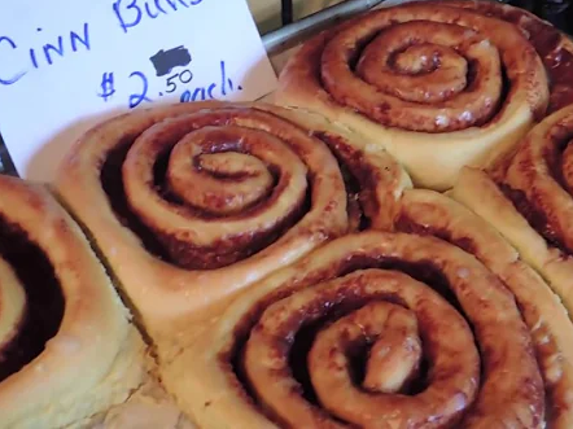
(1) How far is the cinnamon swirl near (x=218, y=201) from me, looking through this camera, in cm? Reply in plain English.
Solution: From the viewpoint of this photo, the cinnamon swirl near (x=218, y=201) is 47.6 cm away.
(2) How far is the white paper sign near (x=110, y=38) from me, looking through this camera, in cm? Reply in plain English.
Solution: From the viewpoint of this photo, the white paper sign near (x=110, y=38) is 52.5 cm away.
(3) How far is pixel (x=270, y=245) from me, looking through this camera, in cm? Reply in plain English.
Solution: From the viewpoint of this photo, pixel (x=270, y=245) is 47.0 cm away.
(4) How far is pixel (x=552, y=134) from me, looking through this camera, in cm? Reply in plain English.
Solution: From the viewpoint of this photo, pixel (x=552, y=134) is 51.0 cm away.
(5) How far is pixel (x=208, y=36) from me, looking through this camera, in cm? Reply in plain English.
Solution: From the viewpoint of this photo, pixel (x=208, y=36) is 54.7 cm away.
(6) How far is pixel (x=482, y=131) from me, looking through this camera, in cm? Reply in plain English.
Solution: From the viewpoint of this photo, pixel (x=482, y=131) is 51.2 cm away.
